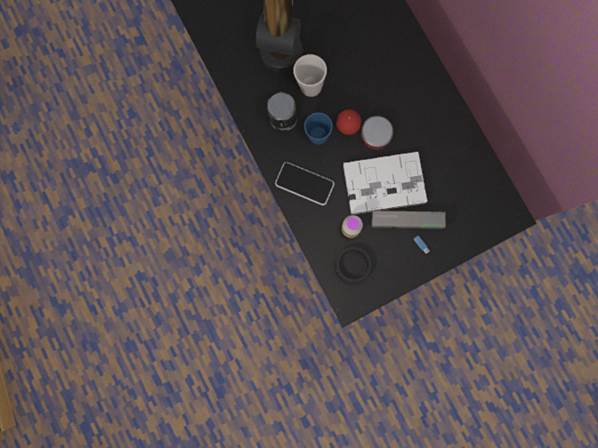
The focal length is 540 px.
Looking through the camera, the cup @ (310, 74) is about 1.46 metres away.
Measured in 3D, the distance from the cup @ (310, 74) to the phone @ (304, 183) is 0.30 metres.
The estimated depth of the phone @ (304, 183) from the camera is 1.43 metres.
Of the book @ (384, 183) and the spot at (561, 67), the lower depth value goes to the spot at (561, 67).
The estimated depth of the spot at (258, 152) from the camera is 1.46 metres.
